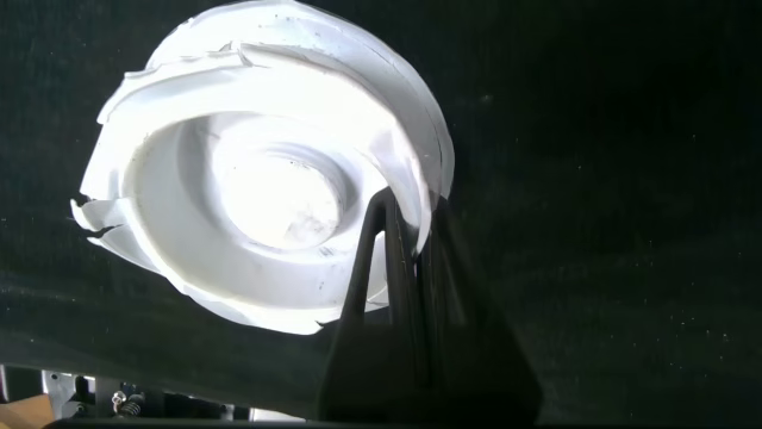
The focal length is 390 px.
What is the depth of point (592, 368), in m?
0.19
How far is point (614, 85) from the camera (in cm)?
9.8
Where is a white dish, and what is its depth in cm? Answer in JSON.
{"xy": [262, 221], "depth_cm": 13.9}
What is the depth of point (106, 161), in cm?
12.2
